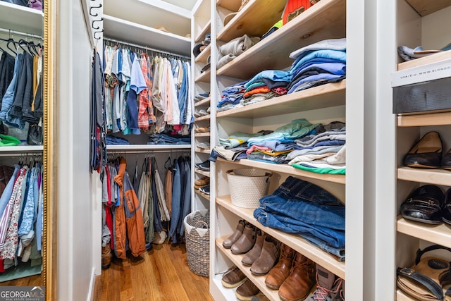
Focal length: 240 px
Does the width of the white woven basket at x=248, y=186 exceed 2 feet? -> nope
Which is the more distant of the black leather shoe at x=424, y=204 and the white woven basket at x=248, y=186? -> the white woven basket
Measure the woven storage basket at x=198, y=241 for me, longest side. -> 1.7 feet
